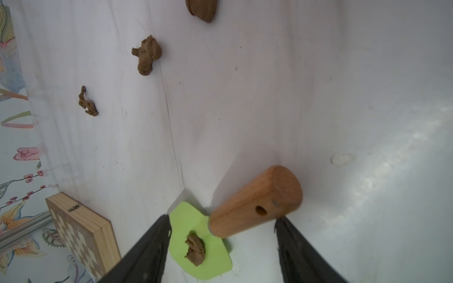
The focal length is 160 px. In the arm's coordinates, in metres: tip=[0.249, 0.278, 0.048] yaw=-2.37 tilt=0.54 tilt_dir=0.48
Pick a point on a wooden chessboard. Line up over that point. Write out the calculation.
Wooden chessboard: pixel (85, 231)
Where the gripper would land: (229, 215)
Offset right in the image ≈ -0.260 m
Offset up in the image ≈ -0.148 m
Image right, in the arm's axes = (cos(yaw), sin(yaw)) = (cos(-2.37), sin(-2.37)) = (-0.717, -0.697)
Image up, in the arm's axes = (-sin(yaw), cos(yaw)) = (0.697, -0.717)
Move = offset right × image right + offset up × image up = -0.260 × (-0.717, -0.697) + (-0.148) × (0.697, -0.717) = (0.083, 0.287) m
Target = tip + move = (0.249, 0.278) + (0.083, 0.287) = (0.332, 0.565) m
Distance to move = √(0.083² + 0.287²) = 0.299 m
Already lined up (within 0.02 m)? 0.299 ≥ 0.02, so no
